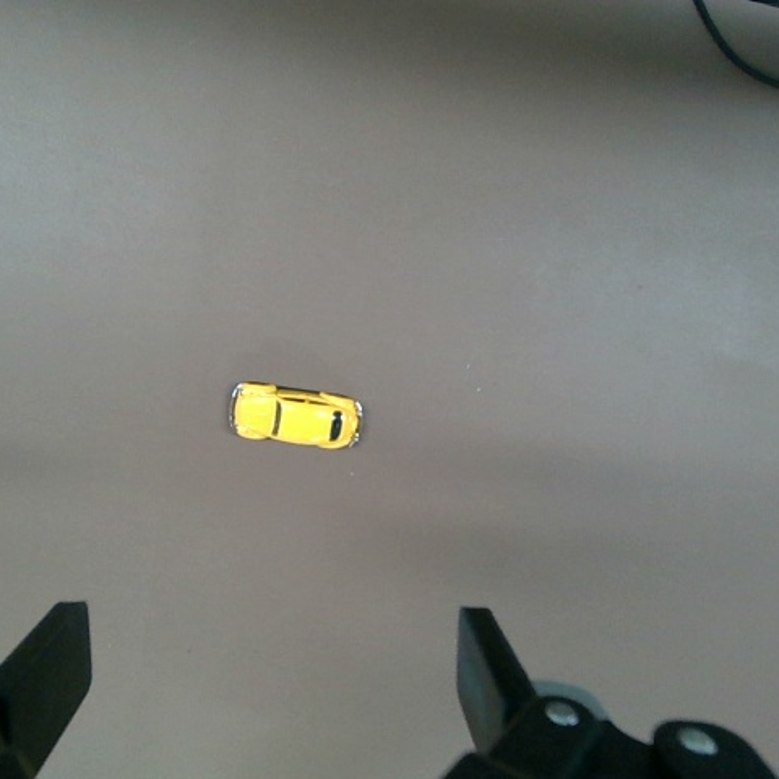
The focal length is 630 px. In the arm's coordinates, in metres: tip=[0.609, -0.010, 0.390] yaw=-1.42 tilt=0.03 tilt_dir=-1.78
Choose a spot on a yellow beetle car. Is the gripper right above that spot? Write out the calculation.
Yellow beetle car: at (289, 414)
Going straight down, the gripper lands at: (292, 410)
Error right in the image ≈ -0.002 m
Error up in the image ≈ -0.003 m
Image right, in the arm's axes = (cos(yaw), sin(yaw)) = (cos(-1.42), sin(-1.42)) = (0.150, -0.989)
Image up, in the arm's axes = (-sin(yaw), cos(yaw)) = (0.989, 0.150)
Move = error right · image right + error up · image up = -0.002 · (0.150, -0.989) + (-0.003) · (0.989, 0.150) = (-0.003, 0.002) m
Target = tip + move = (0.609, -0.010) + (-0.003, 0.002) = (0.606, -0.008) m
Length of the move = √((-0.003)² + 0.002²) = 0.004 m
Lined up (within 0.02 m)? 0.004 < 0.02, so yes
